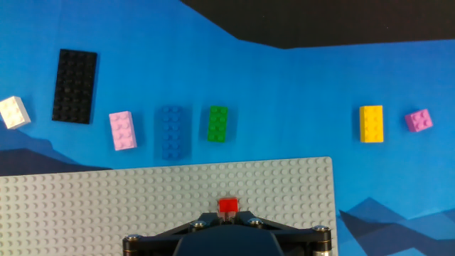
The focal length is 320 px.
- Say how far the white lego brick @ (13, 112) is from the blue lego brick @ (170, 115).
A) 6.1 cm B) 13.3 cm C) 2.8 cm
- B) 13.3 cm
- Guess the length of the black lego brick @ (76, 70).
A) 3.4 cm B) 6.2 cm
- B) 6.2 cm
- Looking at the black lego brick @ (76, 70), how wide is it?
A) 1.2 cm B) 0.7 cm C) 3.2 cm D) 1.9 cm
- C) 3.2 cm
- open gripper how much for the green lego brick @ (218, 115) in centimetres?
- 1.5 cm
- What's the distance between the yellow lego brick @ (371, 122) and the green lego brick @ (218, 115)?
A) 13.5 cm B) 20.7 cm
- A) 13.5 cm
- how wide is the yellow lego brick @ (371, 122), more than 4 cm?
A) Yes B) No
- B) No
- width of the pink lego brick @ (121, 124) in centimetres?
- 1.8 cm
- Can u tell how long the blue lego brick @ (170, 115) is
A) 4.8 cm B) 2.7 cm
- A) 4.8 cm
